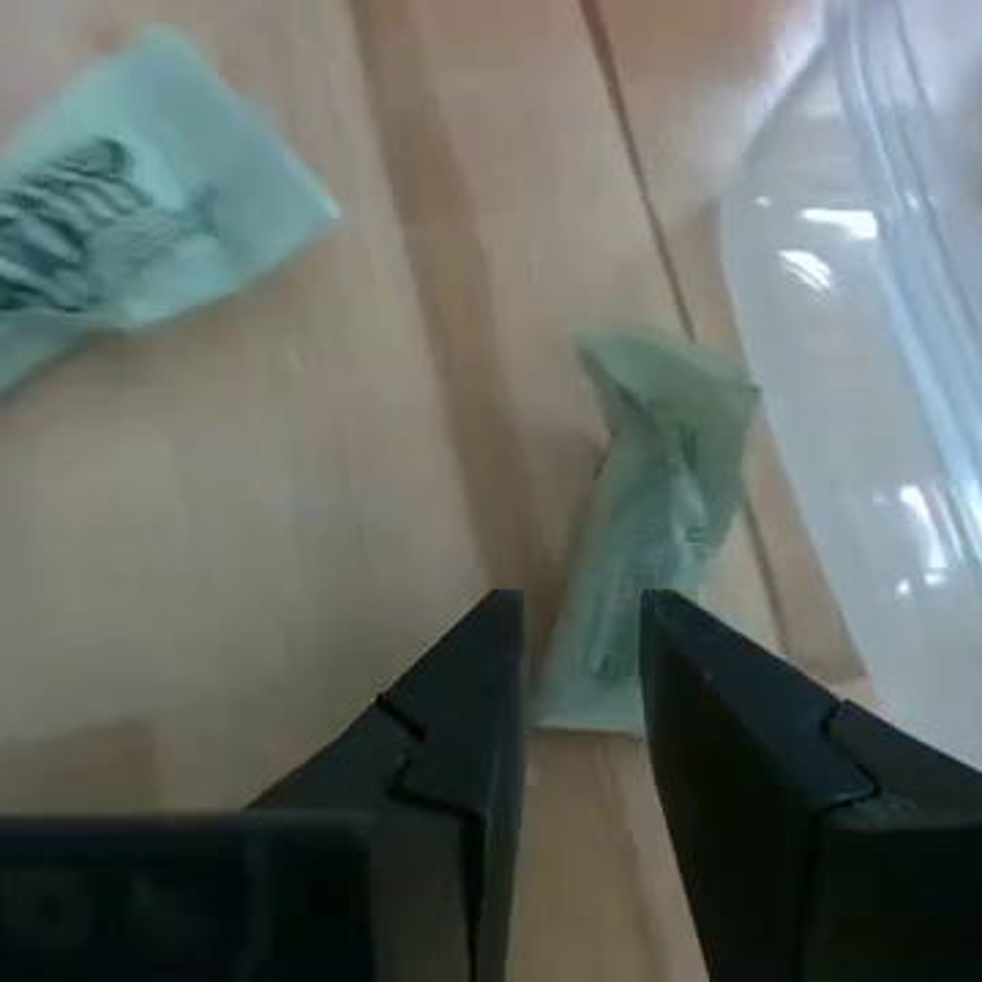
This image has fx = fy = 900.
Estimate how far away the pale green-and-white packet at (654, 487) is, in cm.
13.0
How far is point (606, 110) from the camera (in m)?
0.152
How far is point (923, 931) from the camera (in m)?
0.048
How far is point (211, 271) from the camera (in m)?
0.105
